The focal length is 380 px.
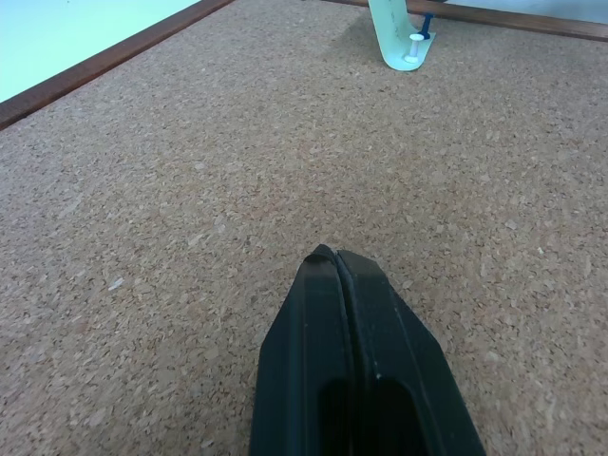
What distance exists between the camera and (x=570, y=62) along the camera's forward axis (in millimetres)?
182

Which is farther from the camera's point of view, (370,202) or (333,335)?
(370,202)

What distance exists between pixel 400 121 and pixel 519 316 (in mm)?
92

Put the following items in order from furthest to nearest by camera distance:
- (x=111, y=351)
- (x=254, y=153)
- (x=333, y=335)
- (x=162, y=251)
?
(x=254, y=153), (x=162, y=251), (x=111, y=351), (x=333, y=335)

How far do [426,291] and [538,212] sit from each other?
51 millimetres

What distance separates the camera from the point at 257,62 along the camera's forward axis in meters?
0.20

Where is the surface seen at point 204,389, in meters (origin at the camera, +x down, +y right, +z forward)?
(0.037, -0.024, 0.088)

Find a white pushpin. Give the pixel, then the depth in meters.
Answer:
(414, 47), 0.192 meters

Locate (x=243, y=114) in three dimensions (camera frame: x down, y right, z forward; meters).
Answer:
(-0.052, -0.027, 0.163)

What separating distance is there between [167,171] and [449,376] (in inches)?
4.66

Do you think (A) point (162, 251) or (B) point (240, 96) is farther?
(B) point (240, 96)

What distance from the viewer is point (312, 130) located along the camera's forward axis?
0.15 metres

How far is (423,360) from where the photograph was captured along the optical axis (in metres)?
0.06

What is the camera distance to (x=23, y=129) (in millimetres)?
163

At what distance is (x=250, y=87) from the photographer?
17.8 cm

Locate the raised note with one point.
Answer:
(390, 39)

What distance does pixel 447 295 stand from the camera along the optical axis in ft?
0.33

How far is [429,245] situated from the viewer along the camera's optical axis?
113mm

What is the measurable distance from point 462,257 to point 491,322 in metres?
0.02
